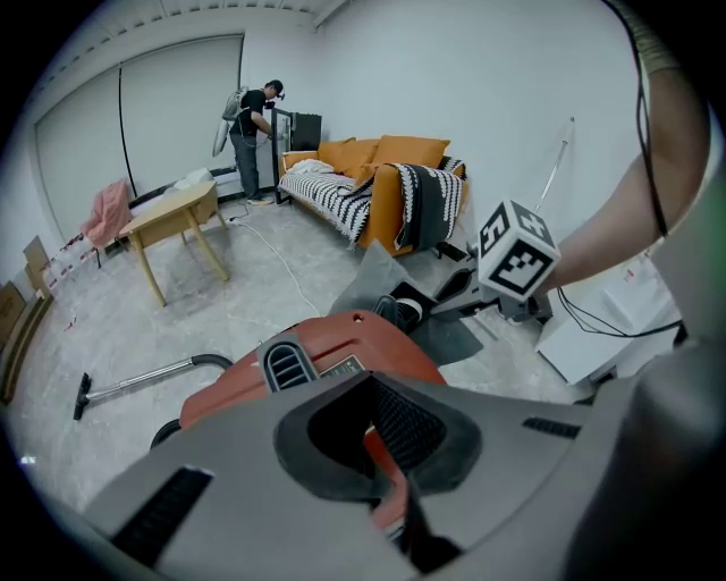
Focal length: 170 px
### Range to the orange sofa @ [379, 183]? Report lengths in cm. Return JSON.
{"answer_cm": 57.4}

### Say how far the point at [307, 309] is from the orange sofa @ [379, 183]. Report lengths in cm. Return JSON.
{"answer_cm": 59.2}

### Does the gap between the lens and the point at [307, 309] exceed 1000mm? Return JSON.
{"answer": false}

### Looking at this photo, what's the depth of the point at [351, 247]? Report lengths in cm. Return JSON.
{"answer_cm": 80.0}

